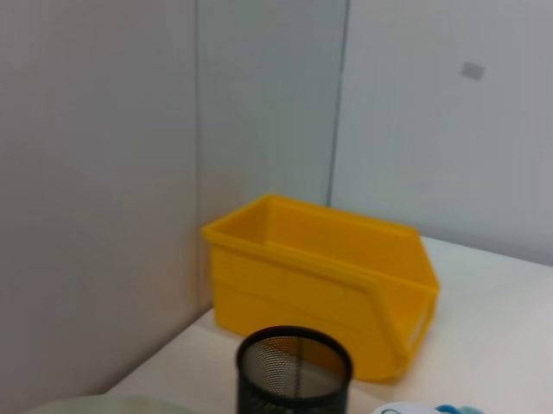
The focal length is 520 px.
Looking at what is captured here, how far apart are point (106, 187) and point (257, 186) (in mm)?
268

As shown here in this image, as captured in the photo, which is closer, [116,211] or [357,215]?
[116,211]

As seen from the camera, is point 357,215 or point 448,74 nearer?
point 357,215

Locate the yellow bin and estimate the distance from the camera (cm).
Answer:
[320, 276], 48.3 cm

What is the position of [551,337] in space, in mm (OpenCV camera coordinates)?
(320, 147, 606)

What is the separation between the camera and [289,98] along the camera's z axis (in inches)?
28.00

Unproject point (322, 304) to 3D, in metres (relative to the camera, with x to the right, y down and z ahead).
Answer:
(0.049, 0.090, 0.495)

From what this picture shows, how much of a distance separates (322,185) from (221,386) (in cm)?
47.7

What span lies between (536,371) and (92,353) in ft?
1.435

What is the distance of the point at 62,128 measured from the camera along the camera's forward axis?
0.387 metres

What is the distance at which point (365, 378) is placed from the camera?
1.659ft

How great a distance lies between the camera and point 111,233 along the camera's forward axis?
455 millimetres

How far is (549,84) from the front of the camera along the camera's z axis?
0.752 meters

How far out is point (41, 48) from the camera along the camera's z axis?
358mm

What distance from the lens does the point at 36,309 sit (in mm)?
403

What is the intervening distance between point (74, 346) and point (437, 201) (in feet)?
2.030

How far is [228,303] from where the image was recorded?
56.0 centimetres

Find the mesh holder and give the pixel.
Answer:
[293,371]

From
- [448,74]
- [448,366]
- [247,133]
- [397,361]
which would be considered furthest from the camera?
[448,74]
